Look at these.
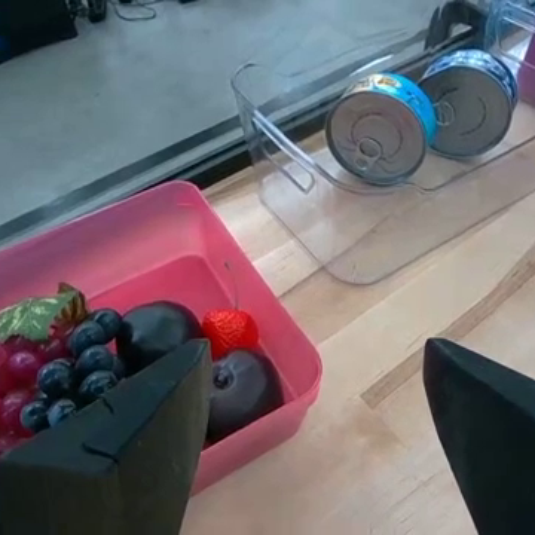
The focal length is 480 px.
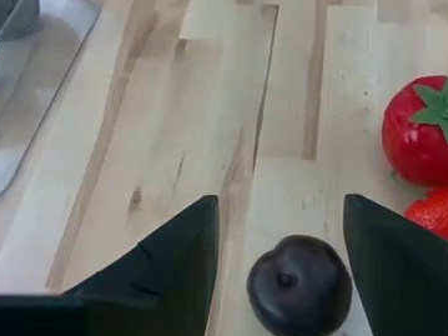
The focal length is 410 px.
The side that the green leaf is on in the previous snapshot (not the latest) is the left.
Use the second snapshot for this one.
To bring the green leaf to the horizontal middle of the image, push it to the left.
